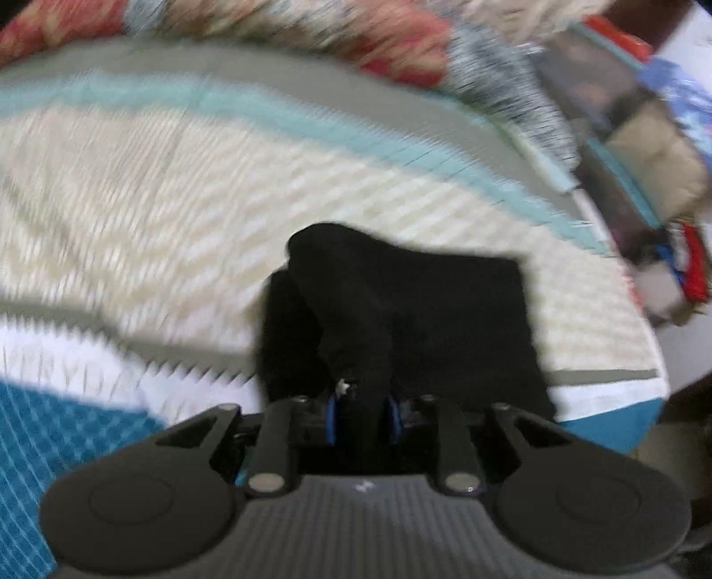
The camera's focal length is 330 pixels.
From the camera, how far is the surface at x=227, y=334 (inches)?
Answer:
8.2 inches
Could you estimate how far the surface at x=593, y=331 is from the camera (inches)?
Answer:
15.9 inches
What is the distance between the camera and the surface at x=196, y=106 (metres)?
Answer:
0.322 metres
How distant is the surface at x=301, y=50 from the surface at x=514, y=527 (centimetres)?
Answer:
66.2 centimetres
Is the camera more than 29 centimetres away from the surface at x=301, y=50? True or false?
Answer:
true
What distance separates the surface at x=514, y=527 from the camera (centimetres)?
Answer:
4.6 centimetres
